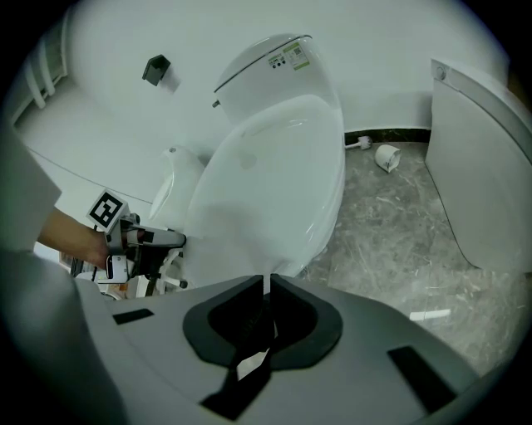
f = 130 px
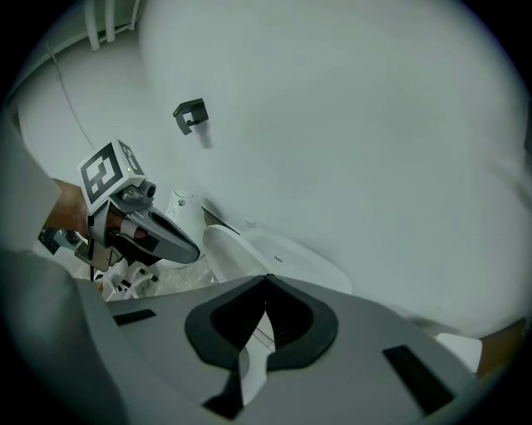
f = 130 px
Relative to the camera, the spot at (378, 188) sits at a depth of 0.23 m.
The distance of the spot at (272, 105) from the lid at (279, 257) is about 0.40 m.
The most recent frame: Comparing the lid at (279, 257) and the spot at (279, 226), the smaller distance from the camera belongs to the lid at (279, 257).
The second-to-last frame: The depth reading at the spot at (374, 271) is 0.37 m.
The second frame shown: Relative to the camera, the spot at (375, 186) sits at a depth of 0.23 m.
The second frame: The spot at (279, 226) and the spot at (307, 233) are 0.16 m apart.
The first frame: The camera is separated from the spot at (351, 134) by 0.58 m.
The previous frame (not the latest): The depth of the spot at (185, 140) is 0.99 m.
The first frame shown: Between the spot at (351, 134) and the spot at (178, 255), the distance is 1.73 m.
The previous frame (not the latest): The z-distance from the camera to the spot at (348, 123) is 0.54 m.
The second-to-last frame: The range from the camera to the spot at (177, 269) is 1.03 m.
